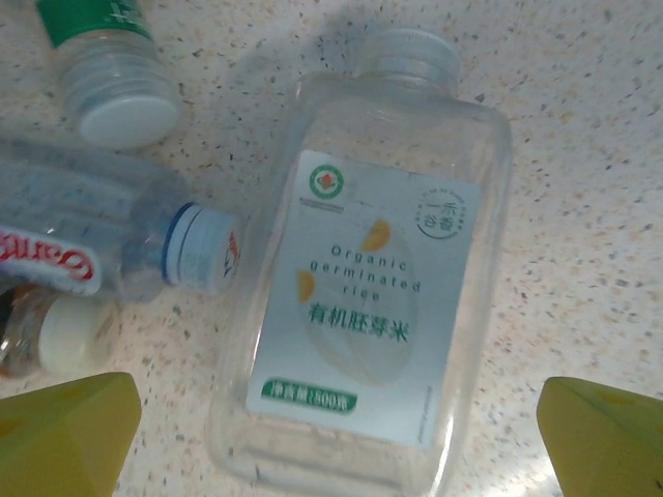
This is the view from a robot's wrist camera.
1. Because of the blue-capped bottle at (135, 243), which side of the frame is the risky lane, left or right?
left
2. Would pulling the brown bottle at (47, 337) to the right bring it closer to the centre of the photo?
yes
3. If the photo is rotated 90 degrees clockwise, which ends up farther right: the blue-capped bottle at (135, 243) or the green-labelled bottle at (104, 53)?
the green-labelled bottle
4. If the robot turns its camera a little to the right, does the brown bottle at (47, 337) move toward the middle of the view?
no
